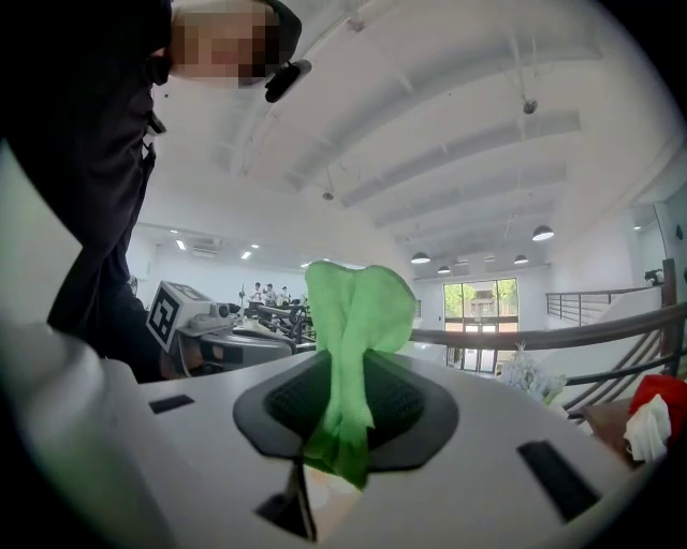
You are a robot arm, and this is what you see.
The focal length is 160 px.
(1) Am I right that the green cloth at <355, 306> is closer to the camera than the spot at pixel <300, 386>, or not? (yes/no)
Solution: no
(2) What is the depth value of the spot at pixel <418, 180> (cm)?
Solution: About 301.6 centimetres.
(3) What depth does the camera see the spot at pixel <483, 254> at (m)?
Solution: 4.625 metres.
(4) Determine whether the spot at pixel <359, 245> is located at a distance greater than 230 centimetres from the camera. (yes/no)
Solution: yes
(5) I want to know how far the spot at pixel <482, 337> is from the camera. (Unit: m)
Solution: It's roughly 0.555 metres from the lens.
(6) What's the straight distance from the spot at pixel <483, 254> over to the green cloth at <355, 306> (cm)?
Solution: Close to 653.4 centimetres.
